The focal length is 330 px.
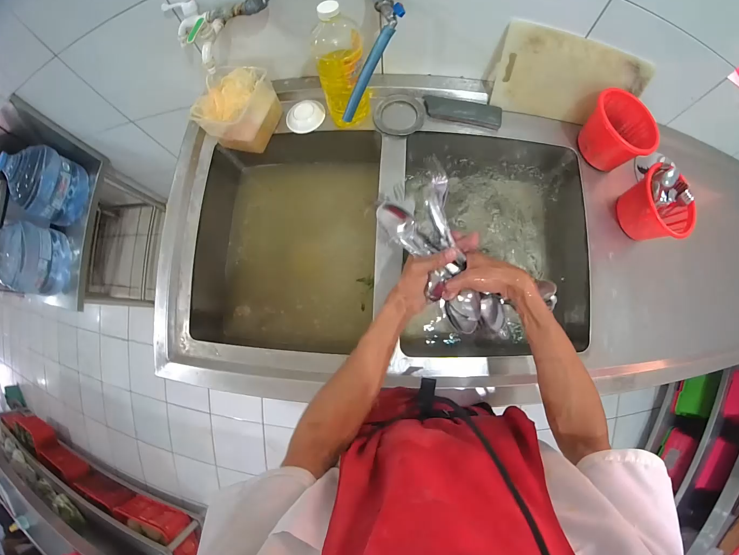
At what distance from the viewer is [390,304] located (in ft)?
1.591

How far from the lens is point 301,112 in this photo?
64.6cm

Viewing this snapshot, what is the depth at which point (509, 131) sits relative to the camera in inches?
25.14

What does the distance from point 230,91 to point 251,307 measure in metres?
0.502

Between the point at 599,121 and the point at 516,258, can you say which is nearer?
the point at 599,121

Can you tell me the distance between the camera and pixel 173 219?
25.00 inches

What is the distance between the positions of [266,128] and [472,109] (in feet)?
1.431

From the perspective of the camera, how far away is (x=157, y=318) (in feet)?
2.025

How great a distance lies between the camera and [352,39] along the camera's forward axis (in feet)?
1.369

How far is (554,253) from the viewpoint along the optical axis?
73.7cm

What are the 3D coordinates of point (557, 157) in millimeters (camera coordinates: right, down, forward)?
(475, -312, 712)

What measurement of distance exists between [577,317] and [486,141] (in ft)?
1.517

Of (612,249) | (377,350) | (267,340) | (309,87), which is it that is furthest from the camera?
(267,340)

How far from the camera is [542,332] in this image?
1.299 feet

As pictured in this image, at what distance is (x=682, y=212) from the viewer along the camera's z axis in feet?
1.492

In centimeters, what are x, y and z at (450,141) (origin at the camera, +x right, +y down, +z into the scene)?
(18.1, -31.5, 70.5)

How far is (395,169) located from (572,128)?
442 millimetres

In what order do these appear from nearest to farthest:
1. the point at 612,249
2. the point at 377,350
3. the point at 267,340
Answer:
the point at 377,350 < the point at 612,249 < the point at 267,340

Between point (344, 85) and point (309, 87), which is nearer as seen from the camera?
point (344, 85)

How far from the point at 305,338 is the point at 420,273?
1.308 feet

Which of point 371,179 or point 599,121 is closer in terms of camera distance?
point 599,121

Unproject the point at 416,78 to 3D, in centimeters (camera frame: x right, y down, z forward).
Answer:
(9.6, -45.2, 64.9)

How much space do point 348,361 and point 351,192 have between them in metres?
0.490
